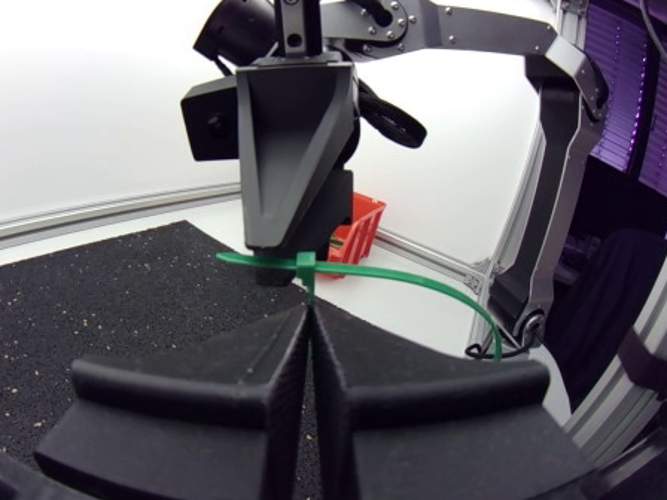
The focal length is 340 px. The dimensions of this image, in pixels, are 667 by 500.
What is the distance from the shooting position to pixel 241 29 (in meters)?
0.191

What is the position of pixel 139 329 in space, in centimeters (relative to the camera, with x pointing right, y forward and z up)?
(-23.2, 35.2, -10.1)

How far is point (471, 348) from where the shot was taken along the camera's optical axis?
0.416 metres

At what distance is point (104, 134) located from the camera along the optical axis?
52.3 centimetres

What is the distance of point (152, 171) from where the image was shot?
669 mm

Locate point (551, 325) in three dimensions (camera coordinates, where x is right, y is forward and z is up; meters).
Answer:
(0.678, 0.875, -0.245)

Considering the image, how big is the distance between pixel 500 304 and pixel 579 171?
18.5 cm

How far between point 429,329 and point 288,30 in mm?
522

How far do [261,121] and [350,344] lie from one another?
0.327 feet

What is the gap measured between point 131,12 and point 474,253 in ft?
3.056

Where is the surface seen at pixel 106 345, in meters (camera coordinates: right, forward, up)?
(-0.251, 0.307, -0.114)

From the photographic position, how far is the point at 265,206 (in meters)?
0.107

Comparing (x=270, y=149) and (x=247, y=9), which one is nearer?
(x=270, y=149)

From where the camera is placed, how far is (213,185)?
85.7 centimetres

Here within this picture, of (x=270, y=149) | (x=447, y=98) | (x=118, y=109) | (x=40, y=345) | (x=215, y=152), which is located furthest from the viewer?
(x=447, y=98)

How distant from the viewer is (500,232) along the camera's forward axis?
746mm

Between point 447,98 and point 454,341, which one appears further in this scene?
point 447,98

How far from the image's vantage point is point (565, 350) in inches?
31.38

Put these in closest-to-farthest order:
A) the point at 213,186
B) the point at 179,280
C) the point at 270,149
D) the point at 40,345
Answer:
1. the point at 270,149
2. the point at 40,345
3. the point at 179,280
4. the point at 213,186

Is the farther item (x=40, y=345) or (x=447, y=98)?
(x=447, y=98)

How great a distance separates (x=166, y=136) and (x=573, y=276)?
1432 mm

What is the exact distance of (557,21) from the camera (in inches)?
19.71

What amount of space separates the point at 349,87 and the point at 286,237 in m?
0.068
